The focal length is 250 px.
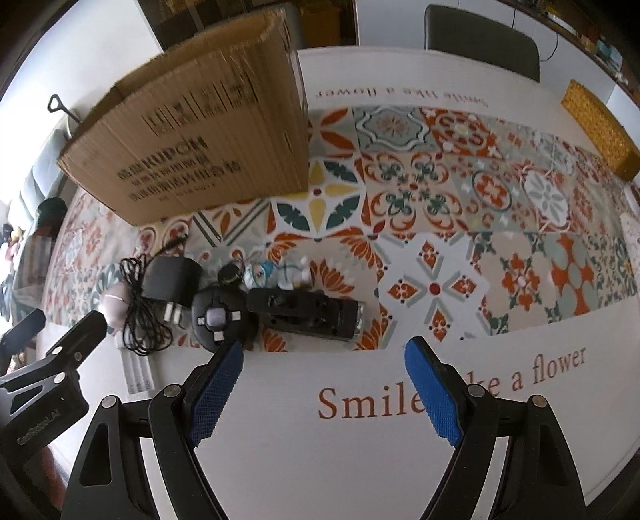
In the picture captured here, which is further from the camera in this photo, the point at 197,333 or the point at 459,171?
the point at 459,171

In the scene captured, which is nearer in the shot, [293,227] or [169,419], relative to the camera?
[169,419]

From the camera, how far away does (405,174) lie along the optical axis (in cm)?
21.8

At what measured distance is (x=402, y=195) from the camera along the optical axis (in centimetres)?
20.9

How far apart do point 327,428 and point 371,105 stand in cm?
35.8

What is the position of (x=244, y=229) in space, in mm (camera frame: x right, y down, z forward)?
(-74, -43, 218)

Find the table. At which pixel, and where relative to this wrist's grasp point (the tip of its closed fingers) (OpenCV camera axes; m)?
(360,460), offset (0.026, 0.099, 0.013)

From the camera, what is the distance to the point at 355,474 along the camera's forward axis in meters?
0.138

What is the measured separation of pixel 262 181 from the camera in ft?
0.655

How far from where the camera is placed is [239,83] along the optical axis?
0.342ft

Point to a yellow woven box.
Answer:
[600, 128]

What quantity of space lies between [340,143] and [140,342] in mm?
284

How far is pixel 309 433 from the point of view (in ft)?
0.505

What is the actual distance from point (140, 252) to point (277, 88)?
0.767ft

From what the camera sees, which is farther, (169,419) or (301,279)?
(301,279)

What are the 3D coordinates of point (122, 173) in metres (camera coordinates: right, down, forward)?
(-0.188, -0.095, 0.158)

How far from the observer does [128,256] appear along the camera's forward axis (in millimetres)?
233

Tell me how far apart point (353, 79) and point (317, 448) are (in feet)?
1.524

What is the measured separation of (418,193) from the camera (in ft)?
0.683

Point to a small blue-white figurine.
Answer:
(276, 274)
